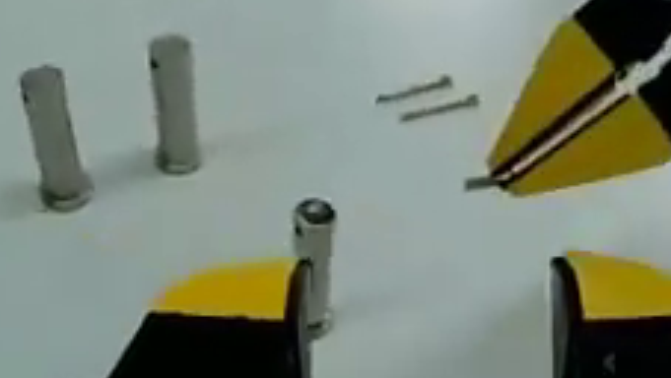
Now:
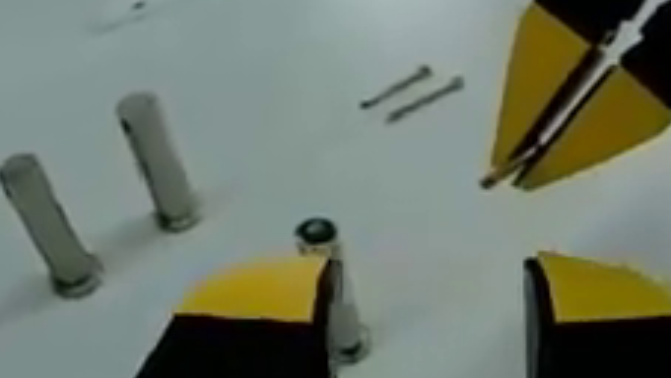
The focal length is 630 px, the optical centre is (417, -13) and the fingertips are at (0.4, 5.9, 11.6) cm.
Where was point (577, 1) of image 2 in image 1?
[611, 27]
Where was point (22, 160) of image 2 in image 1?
[47, 72]
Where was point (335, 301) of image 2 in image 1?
[307, 292]
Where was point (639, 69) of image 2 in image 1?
[654, 100]
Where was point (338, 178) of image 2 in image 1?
[343, 161]
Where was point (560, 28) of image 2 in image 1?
[590, 46]
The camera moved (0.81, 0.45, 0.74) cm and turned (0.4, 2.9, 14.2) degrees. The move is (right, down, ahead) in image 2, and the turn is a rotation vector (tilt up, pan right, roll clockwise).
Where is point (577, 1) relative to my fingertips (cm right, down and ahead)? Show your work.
In image 1: (611, 27)
Lens distortion: too large to triangulate
Depth by eye ≈ 15.9 cm
Right of the camera = (x - centre x) * depth / focal length = (577 - 417) * 15.9 / 630 = 4.0 cm
Down from the camera = (y - centre y) * depth / focal length = (1 - (-13)) * 15.9 / 630 = 0.4 cm
Offset = (right, down, depth) - fingertips = (4.0, 0.4, 15.9) - (0.4, 5.9, 11.6) = (3.6, -5.5, 4.3) cm
Between the fingers? no
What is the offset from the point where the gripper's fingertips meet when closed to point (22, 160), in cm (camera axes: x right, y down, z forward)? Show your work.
In image 1: (47, 72)
Lens distortion: too large to triangulate
Depth by eye ≈ 20.5 cm
Right of the camera ≈ -15.5 cm
Down from the camera ≈ 6.8 cm
Offset = (right, down, depth) - fingertips = (-15.5, 6.8, 20.5) - (0.4, 5.9, 11.6) = (-15.9, 0.9, 8.9) cm
Between the fingers? no
